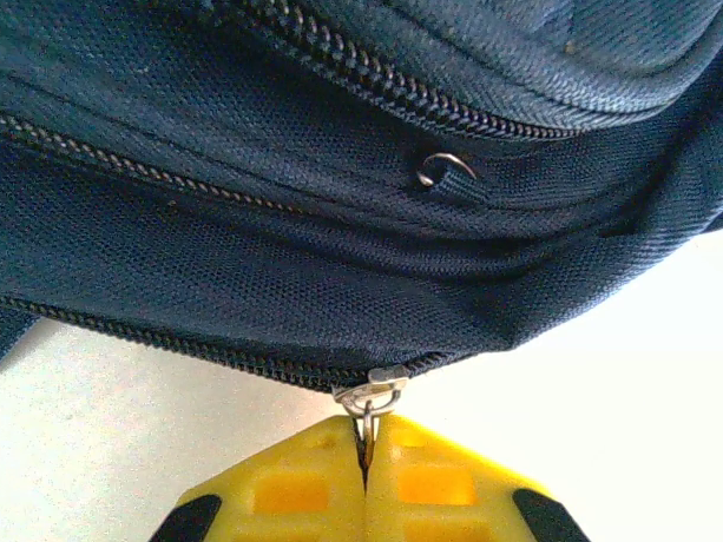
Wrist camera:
Work out which of point <137, 375> and point <697, 245> is closer to the camera. Tell me briefly. Answer: Point <137, 375> sits closer.
How far does point <650, 477> lie from the point of view of this shot? Tell me briefly. Answer: The camera is 164 millimetres from point <650, 477>.
How far away from the viewer does point <617, 77> sit? Tell me briefly. Answer: Point <617, 77> sits about 70 millimetres away.
What's the camera's distance to point <615, 530>? Tell me briefly. Answer: Estimated at 157 millimetres.
Tell me the distance from the camera to point <636, 504>. Tell me briefly. Answer: Maybe 161 millimetres.
What depth does the camera see point <164, 506> at? Tell me briefly. Answer: It's roughly 117 millimetres from the lens.
Now find how far point <650, 477> is from point <615, 530>. Tell me briefly. Answer: I get 24 millimetres.
